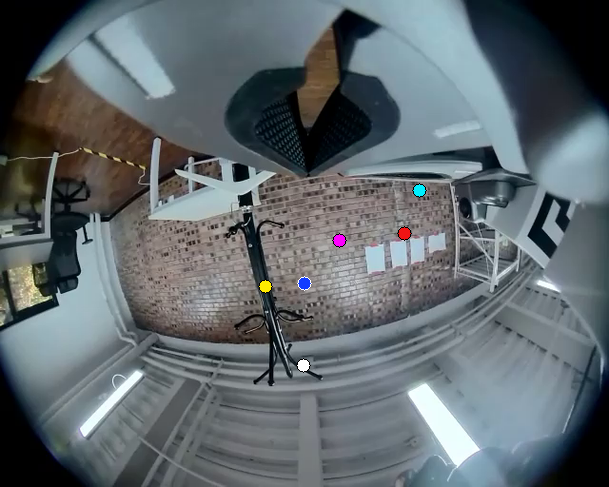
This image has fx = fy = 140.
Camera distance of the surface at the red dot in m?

Around 1.41 m

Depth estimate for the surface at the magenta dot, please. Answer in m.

Around 1.42 m

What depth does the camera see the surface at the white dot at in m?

Around 1.35 m

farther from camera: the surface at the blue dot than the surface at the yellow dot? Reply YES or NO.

YES

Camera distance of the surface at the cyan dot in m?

Around 1.35 m

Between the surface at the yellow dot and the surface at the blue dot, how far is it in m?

Around 1.04 m

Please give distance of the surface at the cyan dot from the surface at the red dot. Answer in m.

Around 0.55 m

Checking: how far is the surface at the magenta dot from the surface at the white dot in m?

Around 1.47 m

